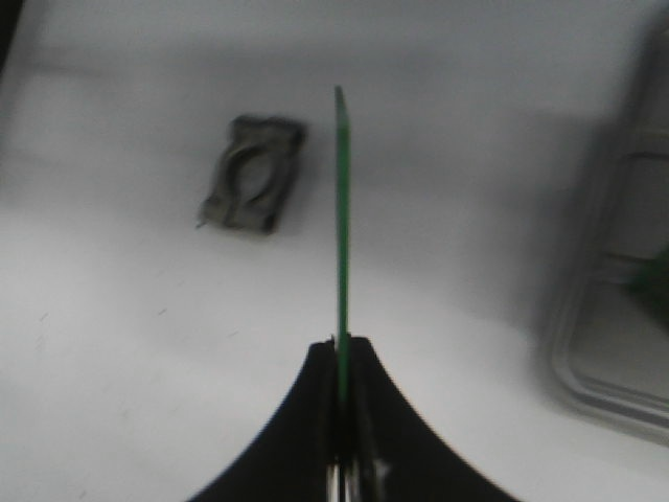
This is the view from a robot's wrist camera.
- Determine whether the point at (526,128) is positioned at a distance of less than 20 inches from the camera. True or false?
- true
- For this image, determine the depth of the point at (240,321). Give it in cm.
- 26 centimetres.
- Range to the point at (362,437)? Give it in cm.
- That's 8 centimetres.
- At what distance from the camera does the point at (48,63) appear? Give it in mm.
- 347 millimetres or so.
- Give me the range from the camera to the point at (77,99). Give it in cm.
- 33 centimetres from the camera.
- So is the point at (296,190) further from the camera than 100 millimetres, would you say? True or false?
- true
